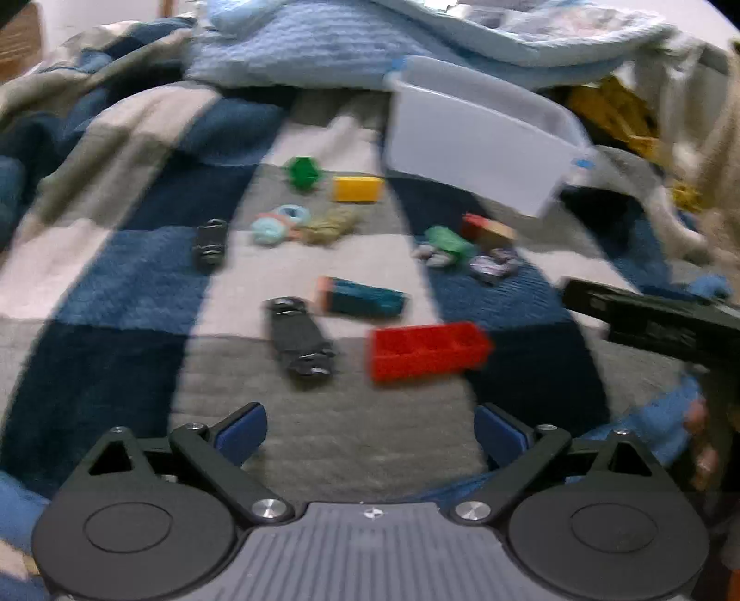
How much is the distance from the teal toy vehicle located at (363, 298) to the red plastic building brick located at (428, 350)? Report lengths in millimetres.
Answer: Best guess: 57mm.
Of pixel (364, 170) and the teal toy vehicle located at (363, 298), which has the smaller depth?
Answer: I'd say the teal toy vehicle located at (363, 298).
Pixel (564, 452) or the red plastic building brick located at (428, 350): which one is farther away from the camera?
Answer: Farther: the red plastic building brick located at (428, 350)
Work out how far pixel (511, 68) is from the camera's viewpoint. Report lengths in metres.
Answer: 0.479m, roughly.
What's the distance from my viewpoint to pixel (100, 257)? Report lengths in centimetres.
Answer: 23.7cm, roughly.
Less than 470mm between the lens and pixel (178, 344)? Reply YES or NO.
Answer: YES.
